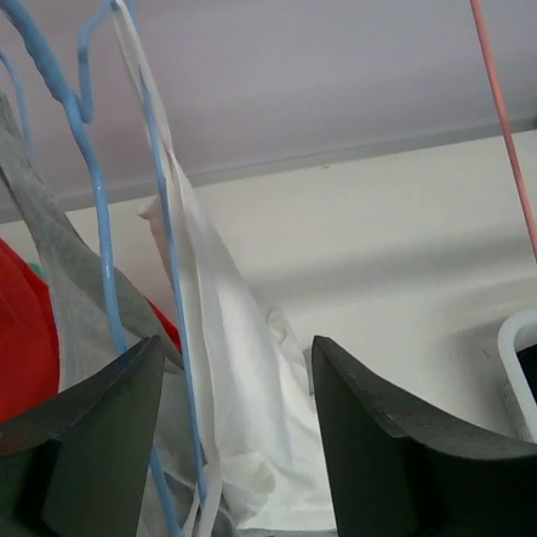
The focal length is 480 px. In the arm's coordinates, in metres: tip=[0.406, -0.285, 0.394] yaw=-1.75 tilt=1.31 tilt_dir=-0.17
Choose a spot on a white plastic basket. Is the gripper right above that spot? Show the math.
White plastic basket: at (527, 326)
Spot straight below the gripper: (262, 456)
Error right in the picture ≈ 0.251 m
Error up in the picture ≈ 0.102 m
Picture right, in the arm's axes = (cos(yaw), sin(yaw)) = (cos(-1.75), sin(-1.75)) = (-0.178, -0.984)
Picture up, in the arm's axes = (-sin(yaw), cos(yaw)) = (0.984, -0.178)
Move = error right * picture right + error up * picture up = 0.251 * (-0.178, -0.984) + 0.102 * (0.984, -0.178) = (0.056, -0.265) m
New position = tip + move = (0.406, -0.285) + (0.056, -0.265) = (0.462, -0.550) m
Length of the move = sqrt(0.056^2 + (-0.265)^2) = 0.271 m
Lined up (within 0.02 m)? 0.271 >= 0.02, so no
